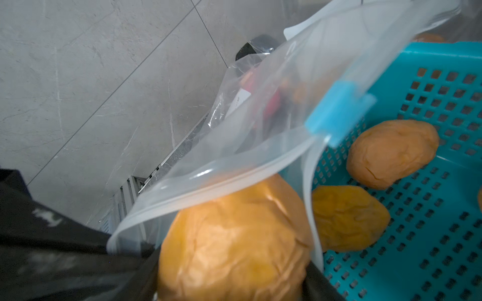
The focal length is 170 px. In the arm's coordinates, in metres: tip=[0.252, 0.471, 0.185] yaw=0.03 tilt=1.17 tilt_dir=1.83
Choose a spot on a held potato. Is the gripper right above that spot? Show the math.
Held potato: pixel (235, 247)
Going straight down, the gripper lands at: (233, 246)
Gap right in the image ≈ 0.019 m
Gap up in the image ≈ -0.007 m
Image right, in the arm's axes = (cos(yaw), sin(yaw)) = (cos(0.03), sin(0.03)) = (1.000, 0.030)
Image up, in the arm's axes = (-sin(yaw), cos(yaw)) = (-0.030, 1.000)
Move = gap right × image right + gap up × image up = 0.019 × (1.000, 0.030) + (-0.007) × (-0.030, 1.000) = (0.019, -0.006) m
Goal = tip + move = (0.252, 0.471) + (0.019, -0.006) = (0.271, 0.465) m
Length of the move = √(0.019² + (-0.006)²) = 0.01992 m
Lined up (within 0.02 m)? 0.01992 < 0.02, so yes
